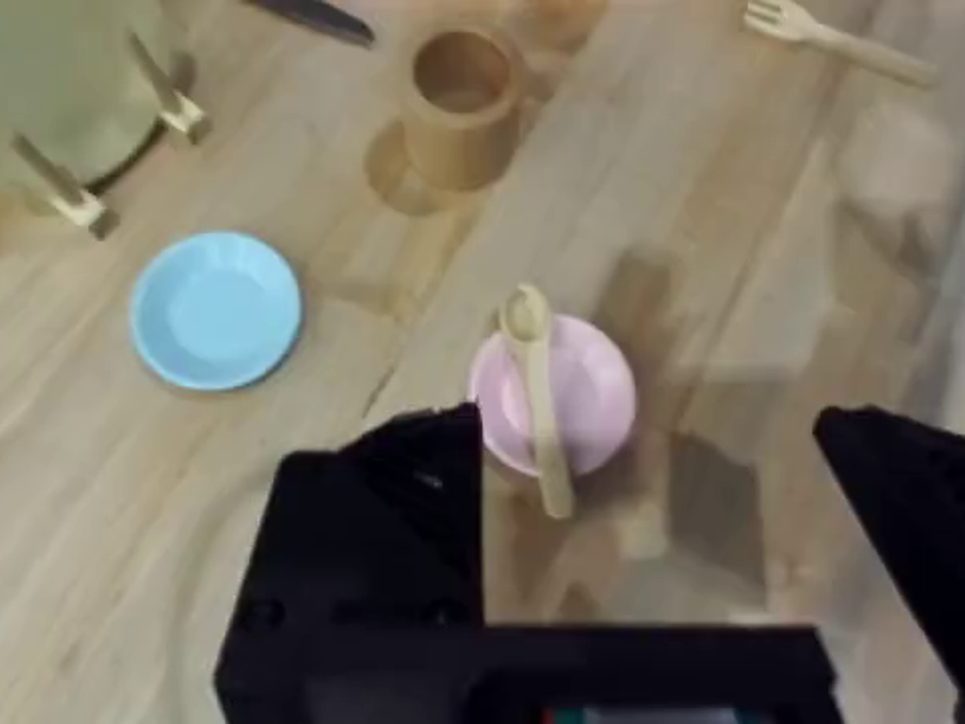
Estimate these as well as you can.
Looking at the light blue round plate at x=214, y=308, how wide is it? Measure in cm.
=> 8.1 cm
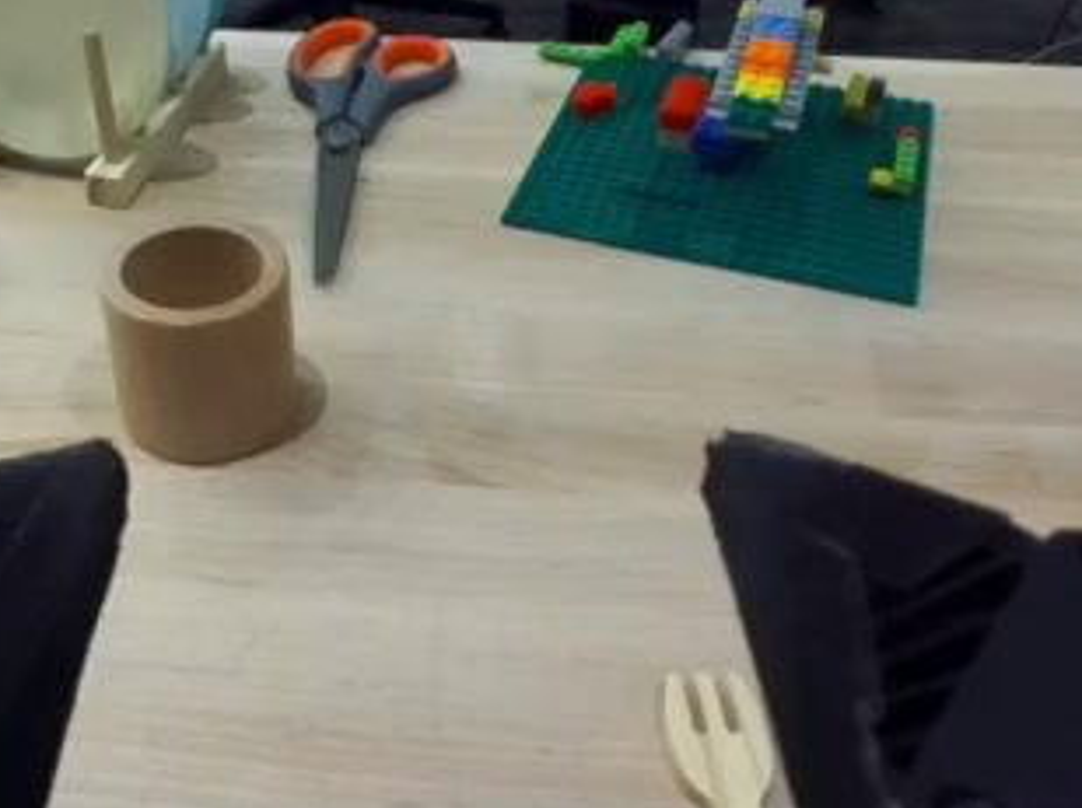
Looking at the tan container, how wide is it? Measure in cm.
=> 5.6 cm
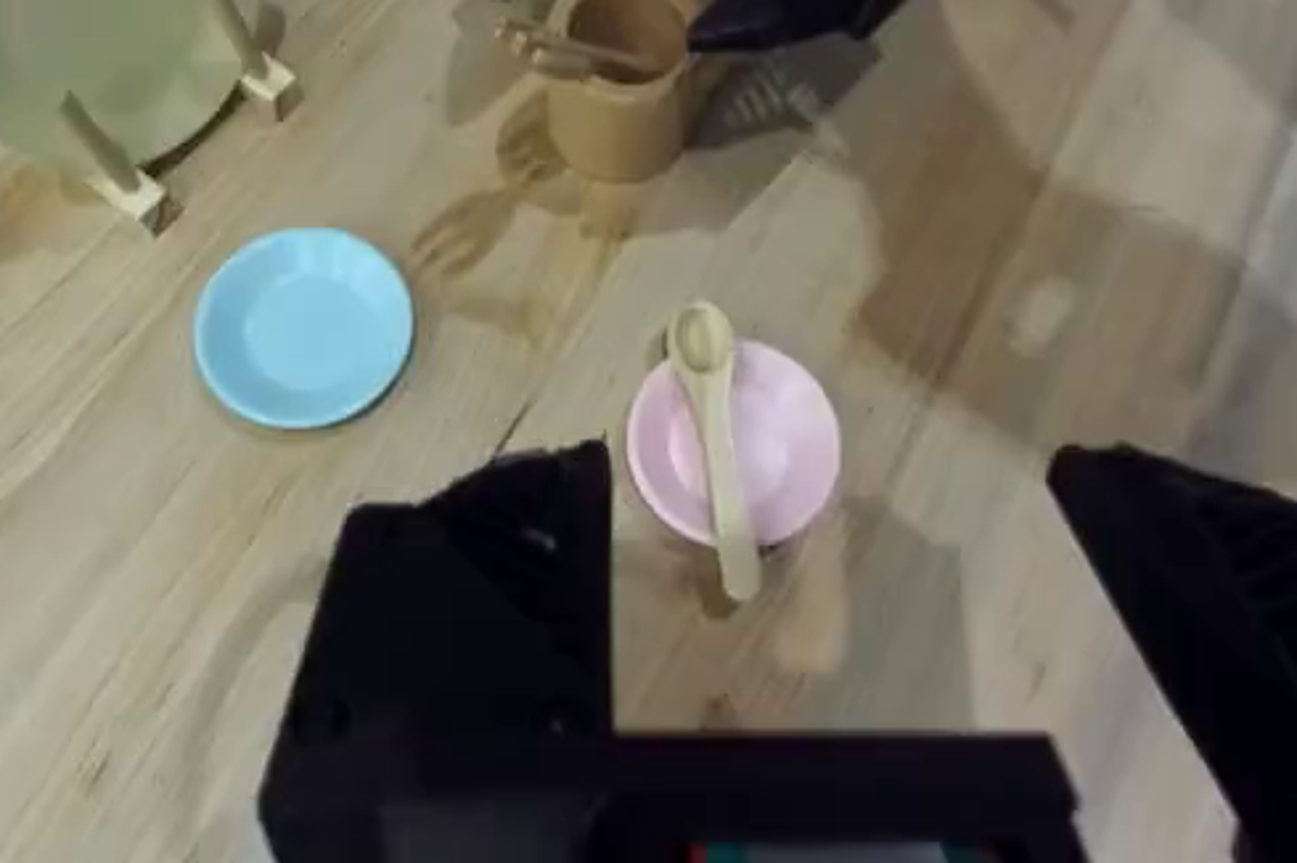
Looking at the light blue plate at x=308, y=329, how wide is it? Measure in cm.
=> 8.0 cm
